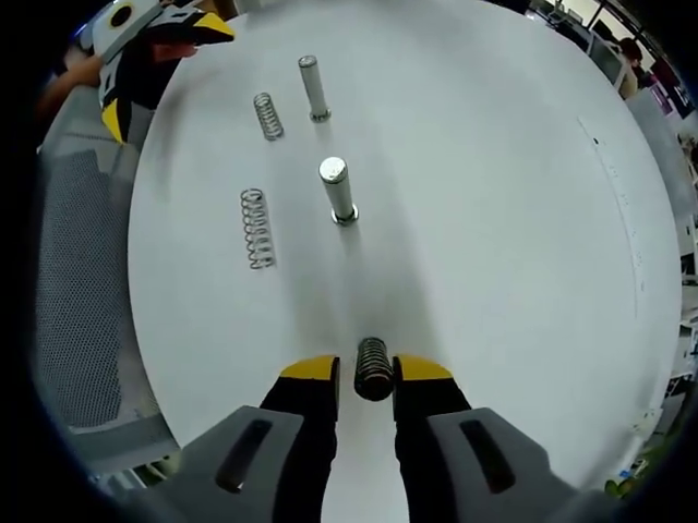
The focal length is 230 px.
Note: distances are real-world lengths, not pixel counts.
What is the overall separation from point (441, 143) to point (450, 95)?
0.067 m

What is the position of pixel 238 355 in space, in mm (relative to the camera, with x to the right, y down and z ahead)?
(-81, 66, 132)

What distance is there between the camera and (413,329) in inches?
5.23

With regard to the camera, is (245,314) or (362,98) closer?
(245,314)

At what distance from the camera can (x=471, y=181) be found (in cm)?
14.7

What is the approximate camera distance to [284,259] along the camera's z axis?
14.1cm

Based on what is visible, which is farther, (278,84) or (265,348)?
(278,84)

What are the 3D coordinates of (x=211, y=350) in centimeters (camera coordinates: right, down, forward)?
(-10.6, 6.6, 13.3)

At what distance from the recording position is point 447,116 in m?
0.157

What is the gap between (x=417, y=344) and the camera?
131 mm

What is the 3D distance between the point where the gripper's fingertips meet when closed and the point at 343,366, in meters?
0.015

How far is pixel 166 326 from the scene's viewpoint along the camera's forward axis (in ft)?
0.446

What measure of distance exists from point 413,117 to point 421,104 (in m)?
0.020

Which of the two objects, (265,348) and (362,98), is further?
(362,98)

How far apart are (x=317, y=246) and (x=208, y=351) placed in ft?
0.367

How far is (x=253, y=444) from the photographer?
45 millimetres

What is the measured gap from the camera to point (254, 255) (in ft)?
0.466

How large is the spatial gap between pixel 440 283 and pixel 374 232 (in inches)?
2.03

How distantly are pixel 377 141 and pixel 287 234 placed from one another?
9.2 centimetres

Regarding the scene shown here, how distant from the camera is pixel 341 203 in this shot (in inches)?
4.52

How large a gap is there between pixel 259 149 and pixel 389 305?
149 mm

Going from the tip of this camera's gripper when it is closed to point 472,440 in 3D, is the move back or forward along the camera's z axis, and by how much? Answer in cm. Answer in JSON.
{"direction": "back", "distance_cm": 8.6}

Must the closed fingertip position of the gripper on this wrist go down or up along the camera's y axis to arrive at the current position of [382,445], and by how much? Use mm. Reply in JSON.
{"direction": "down", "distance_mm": 66}

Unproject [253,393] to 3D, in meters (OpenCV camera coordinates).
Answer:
(-0.072, 0.093, 0.128)

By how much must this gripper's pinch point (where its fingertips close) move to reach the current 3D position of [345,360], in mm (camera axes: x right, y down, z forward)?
(-12, 0, 5)
